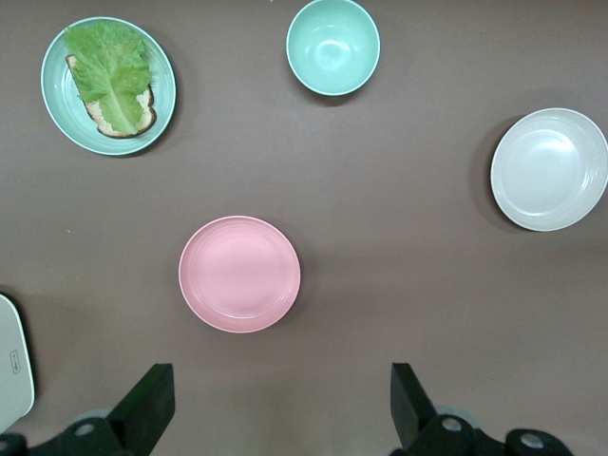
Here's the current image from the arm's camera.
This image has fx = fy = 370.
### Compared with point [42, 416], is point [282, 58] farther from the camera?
no

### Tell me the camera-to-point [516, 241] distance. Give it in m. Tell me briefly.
Roughly 0.622m.

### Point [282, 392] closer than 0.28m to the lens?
no

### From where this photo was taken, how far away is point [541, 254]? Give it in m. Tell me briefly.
Looks like 0.627m.

